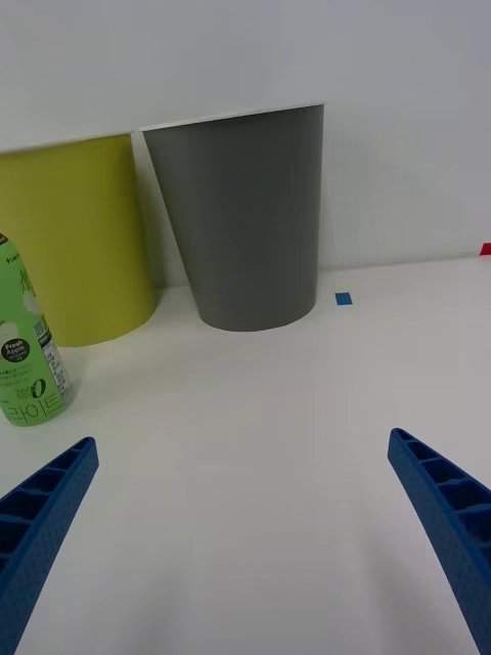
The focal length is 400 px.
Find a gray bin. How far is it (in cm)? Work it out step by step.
Location: (250, 221)
Edges: (232, 116), (259, 330)
Span in pixels = √((259 − 232)² + (330 − 116)²) = 216 px
True span ≈ 22.8 cm
Distance = focal length × true span ÷ span in pixels = 400 × 22.8 ÷ 216 = 42.2 cm
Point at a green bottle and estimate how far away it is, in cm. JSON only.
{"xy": [26, 349], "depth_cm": 33.6}
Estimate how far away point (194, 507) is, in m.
0.268
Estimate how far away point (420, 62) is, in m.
0.482
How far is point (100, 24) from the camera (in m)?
0.476
